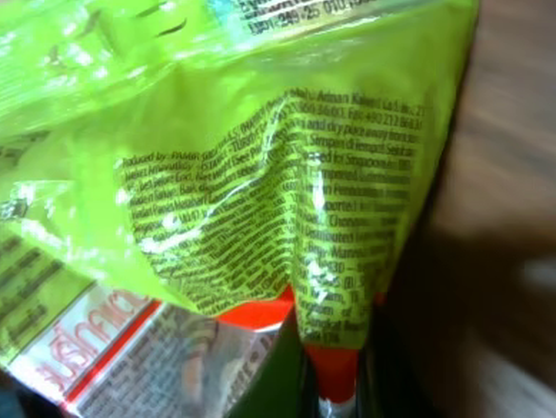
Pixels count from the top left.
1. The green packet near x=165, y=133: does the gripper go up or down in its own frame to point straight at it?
up
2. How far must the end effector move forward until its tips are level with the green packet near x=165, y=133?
~1.3cm
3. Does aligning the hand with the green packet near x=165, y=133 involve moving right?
nope
